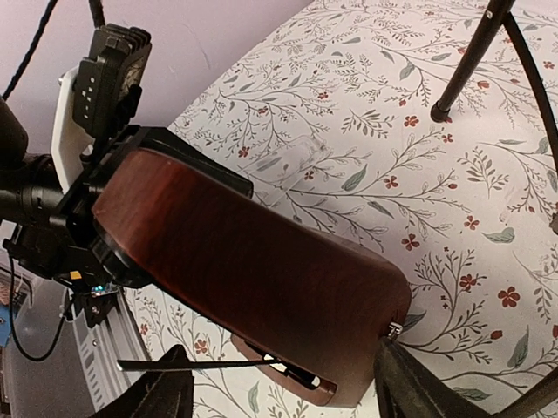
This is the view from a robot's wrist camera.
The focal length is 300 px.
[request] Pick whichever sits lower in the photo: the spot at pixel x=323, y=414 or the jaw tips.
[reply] the spot at pixel x=323, y=414
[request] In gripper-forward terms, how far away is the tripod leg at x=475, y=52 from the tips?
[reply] 4.7 in
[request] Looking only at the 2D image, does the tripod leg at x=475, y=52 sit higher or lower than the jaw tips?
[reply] higher
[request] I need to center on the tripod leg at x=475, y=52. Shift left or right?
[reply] right
